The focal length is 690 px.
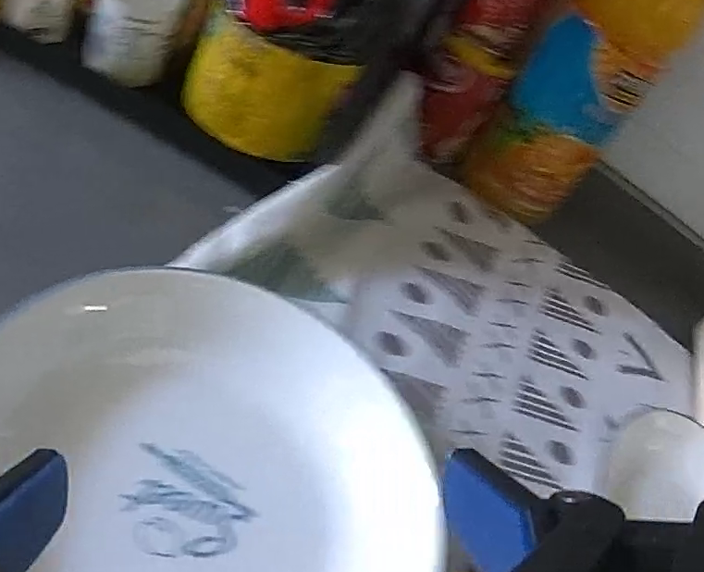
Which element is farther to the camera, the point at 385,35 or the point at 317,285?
the point at 317,285

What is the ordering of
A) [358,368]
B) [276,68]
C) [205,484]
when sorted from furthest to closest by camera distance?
[276,68] → [358,368] → [205,484]

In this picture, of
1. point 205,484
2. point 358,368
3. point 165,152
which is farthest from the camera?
point 165,152

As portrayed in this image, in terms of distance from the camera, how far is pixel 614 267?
52.2 centimetres

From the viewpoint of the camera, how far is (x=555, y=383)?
424 millimetres

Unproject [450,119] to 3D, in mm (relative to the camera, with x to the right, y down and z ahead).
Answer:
(74, -121, 493)

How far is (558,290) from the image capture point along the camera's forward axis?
48.1 centimetres

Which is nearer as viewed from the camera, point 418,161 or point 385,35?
point 385,35

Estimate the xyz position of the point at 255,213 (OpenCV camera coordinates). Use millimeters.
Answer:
(-51, -39, 362)

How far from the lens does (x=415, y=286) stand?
1.381 feet

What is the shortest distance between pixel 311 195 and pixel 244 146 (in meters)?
0.054

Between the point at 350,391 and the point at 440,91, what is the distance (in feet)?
0.861

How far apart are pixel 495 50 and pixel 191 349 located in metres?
0.301

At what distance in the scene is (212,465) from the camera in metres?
0.287

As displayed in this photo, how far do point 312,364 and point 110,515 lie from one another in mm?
113

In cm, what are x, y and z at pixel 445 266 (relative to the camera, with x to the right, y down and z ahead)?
(6.1, -1.3, 44.5)

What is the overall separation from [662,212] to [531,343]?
21.1 centimetres

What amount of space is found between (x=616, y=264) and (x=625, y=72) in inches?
6.76

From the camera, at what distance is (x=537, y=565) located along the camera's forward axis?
3.19 inches

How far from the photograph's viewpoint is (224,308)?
0.308m

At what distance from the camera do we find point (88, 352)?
28.2 cm

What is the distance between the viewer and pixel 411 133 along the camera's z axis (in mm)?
467

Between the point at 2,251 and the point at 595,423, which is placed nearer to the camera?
the point at 2,251
